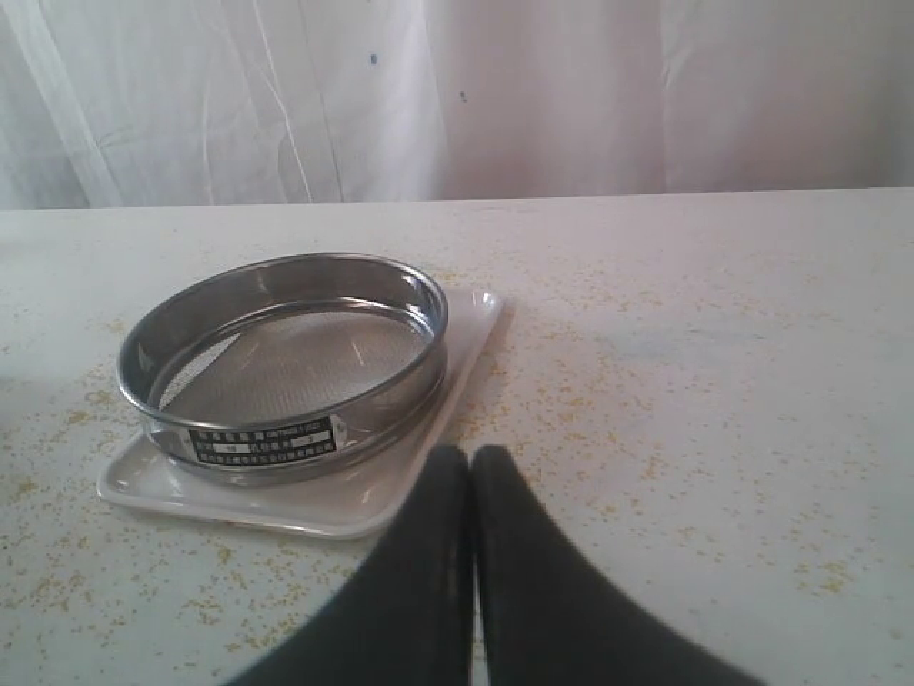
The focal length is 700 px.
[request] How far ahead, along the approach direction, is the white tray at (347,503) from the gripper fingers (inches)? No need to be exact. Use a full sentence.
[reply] The forward distance from the fingertips along the gripper's pointing direction to the white tray is 9 in.
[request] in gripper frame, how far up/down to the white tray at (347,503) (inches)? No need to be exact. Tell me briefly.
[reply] Move the gripper 6 in down.
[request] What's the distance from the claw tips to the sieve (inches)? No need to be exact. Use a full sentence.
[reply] The gap between the jaw tips and the sieve is about 15 in.
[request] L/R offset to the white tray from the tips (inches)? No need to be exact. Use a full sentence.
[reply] The left/right displacement of the white tray relative to the tool tip is 2 in to the left.
